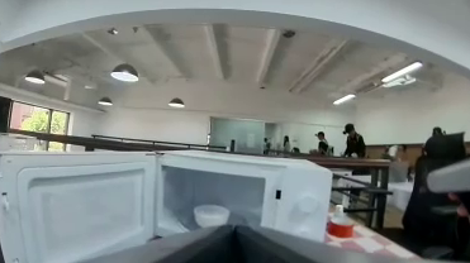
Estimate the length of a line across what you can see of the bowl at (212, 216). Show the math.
Physical span ≈ 9.2 cm
Endpoints: (194, 216), (228, 216)
Span in pixels = 228 - 194 = 34 px
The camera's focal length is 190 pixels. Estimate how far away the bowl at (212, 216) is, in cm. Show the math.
Distance = focal length * physical span / span in pixels = 190 * 9.2 / 34 = 51.4 cm
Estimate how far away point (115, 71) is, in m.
3.03
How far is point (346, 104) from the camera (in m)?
5.42
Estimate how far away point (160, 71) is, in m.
5.33
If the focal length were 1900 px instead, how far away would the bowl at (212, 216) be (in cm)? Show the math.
Distance = focal length * physical span / span in pixels = 1900 * 9.2 / 34 = 514.1 cm
